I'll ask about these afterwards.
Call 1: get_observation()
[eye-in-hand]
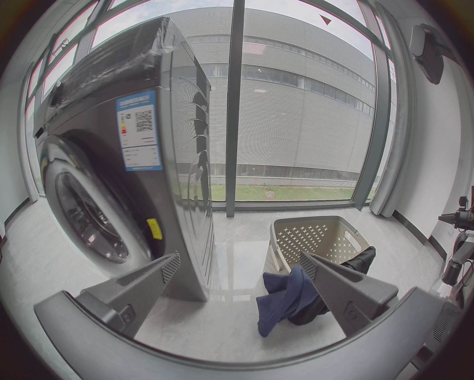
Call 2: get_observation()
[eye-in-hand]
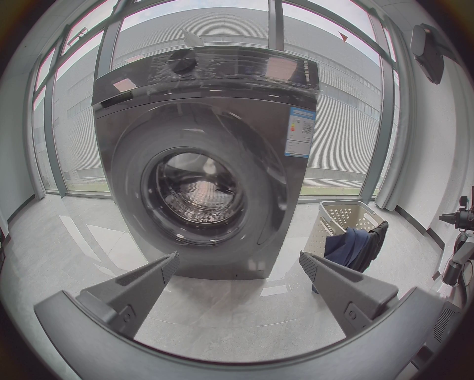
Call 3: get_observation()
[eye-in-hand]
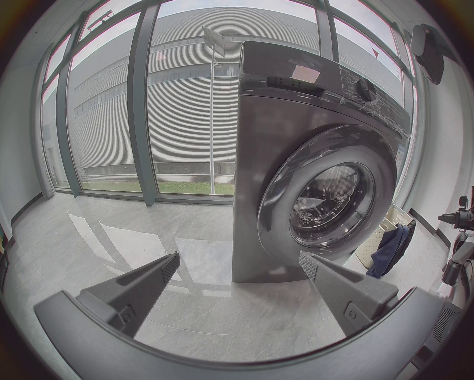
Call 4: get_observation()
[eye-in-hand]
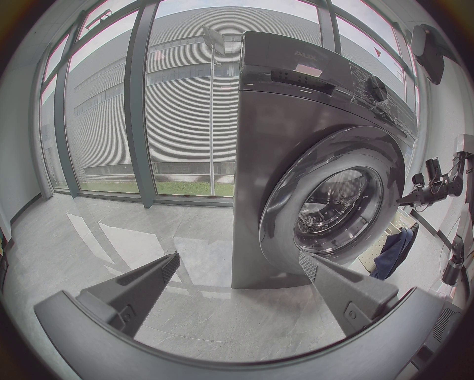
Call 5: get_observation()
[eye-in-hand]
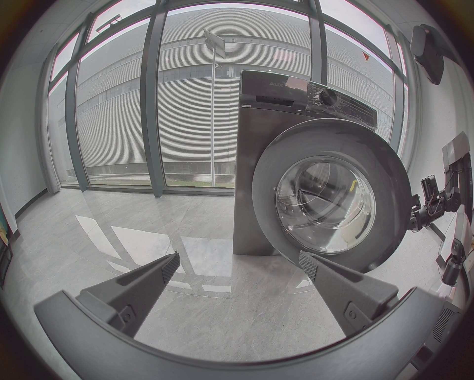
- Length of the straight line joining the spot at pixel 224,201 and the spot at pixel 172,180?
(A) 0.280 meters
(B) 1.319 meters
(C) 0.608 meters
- C
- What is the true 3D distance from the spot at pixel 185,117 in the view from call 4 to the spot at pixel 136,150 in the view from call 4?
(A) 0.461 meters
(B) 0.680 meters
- A
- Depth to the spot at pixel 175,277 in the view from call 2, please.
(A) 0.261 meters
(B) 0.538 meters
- B
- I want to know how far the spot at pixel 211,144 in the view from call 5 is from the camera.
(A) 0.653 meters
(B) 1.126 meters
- B
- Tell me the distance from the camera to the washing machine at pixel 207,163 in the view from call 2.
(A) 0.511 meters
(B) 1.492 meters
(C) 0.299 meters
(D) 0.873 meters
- C
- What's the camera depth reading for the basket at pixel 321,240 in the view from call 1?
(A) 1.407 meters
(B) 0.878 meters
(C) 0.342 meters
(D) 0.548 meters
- D
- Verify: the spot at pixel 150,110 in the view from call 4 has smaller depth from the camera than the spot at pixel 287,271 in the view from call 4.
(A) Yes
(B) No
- B
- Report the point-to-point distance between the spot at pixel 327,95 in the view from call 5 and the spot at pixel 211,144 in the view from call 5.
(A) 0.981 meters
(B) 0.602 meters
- A
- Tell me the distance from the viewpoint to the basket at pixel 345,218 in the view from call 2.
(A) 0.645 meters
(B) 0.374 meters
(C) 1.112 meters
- A
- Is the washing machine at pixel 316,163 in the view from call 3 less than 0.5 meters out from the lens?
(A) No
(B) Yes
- B
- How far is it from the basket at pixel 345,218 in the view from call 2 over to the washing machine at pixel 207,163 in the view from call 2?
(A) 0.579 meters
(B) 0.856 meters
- B
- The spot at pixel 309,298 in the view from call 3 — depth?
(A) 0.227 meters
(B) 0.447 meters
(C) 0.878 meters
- B
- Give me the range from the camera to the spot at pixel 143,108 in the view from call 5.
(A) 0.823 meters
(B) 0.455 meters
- A
